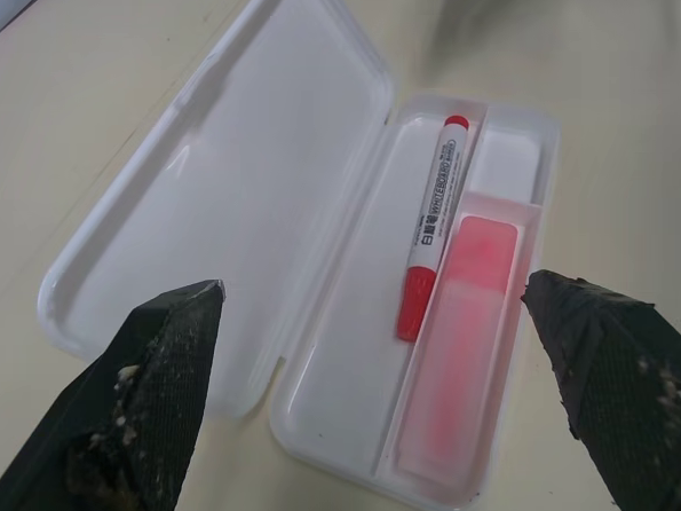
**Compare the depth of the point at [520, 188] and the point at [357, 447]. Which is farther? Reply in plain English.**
The point at [520, 188] sits farther back.

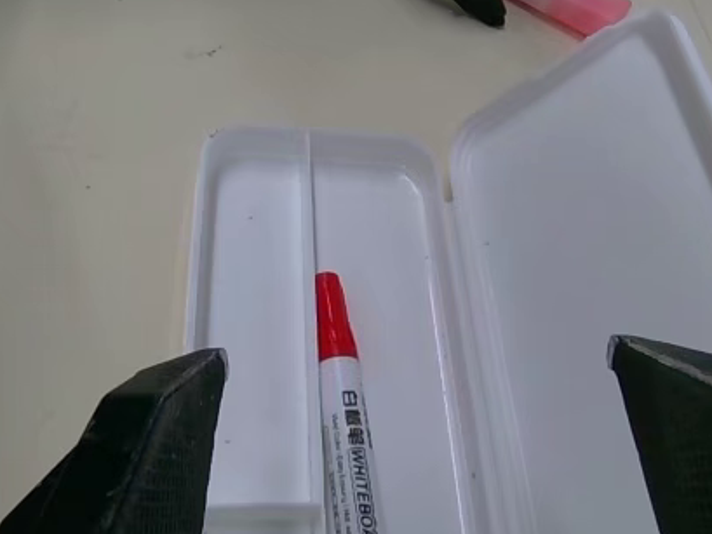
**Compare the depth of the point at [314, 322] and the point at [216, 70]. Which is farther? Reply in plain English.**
The point at [216, 70] sits farther back.

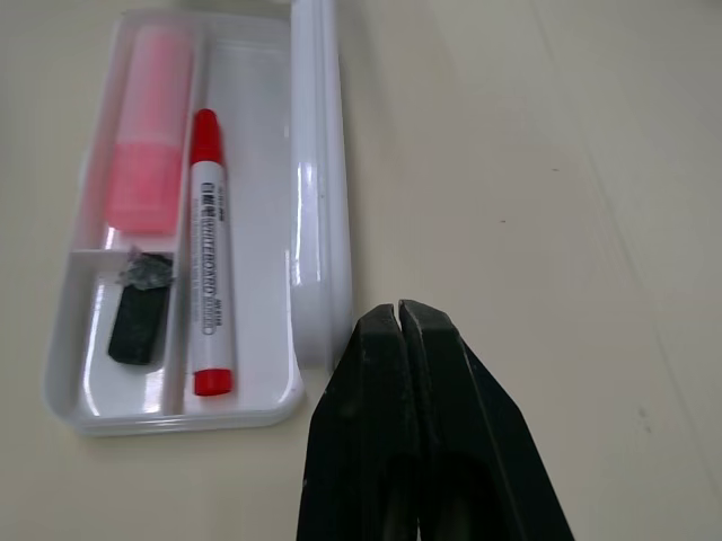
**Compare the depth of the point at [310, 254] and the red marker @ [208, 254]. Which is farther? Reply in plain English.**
The red marker @ [208, 254] sits farther back.

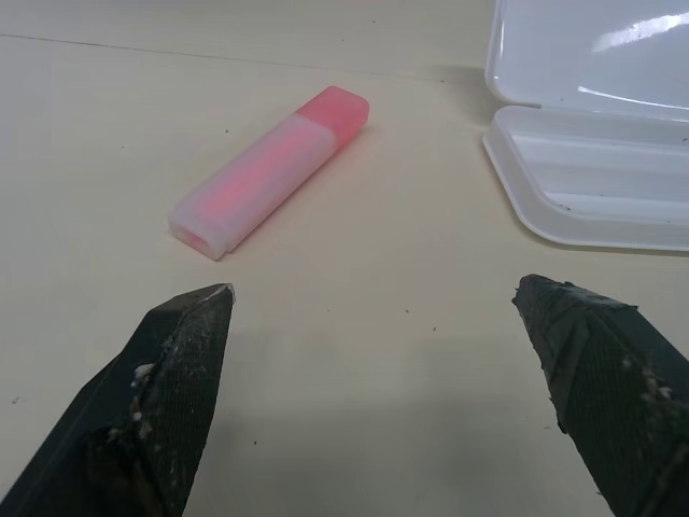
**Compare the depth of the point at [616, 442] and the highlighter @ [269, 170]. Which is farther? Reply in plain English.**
The highlighter @ [269, 170] sits farther back.

